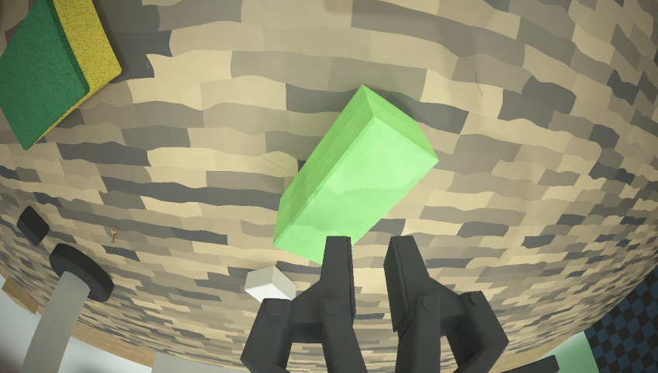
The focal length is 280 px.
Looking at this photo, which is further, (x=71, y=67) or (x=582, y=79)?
(x=582, y=79)

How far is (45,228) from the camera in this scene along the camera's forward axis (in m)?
0.185

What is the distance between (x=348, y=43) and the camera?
11.2cm

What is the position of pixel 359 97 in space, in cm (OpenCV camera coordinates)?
(1.3, -3.8, 11.7)

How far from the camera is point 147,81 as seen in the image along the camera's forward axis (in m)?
0.117

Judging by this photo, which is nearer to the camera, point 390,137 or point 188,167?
point 390,137

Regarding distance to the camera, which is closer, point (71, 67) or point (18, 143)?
point (71, 67)

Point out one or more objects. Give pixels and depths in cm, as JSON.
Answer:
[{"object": "bolt", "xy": [113, 231], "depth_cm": 18.3}, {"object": "sponge", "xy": [54, 67], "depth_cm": 7.5}, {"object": "charger", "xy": [32, 225], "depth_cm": 17.1}, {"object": "block", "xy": [352, 176], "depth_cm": 10.9}]

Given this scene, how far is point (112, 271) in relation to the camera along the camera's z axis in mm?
231

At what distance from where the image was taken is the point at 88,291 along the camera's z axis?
0.222 meters

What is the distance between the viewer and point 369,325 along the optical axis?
283mm

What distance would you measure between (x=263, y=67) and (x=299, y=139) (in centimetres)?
4.1

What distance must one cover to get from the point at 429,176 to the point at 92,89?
18.3cm

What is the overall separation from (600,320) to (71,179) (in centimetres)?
107.0

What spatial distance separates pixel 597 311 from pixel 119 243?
87.9 cm

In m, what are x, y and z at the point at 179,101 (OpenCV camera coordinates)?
(-0.076, -0.043, 0.126)

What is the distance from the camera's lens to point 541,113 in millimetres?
128

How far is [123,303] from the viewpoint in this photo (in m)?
0.281
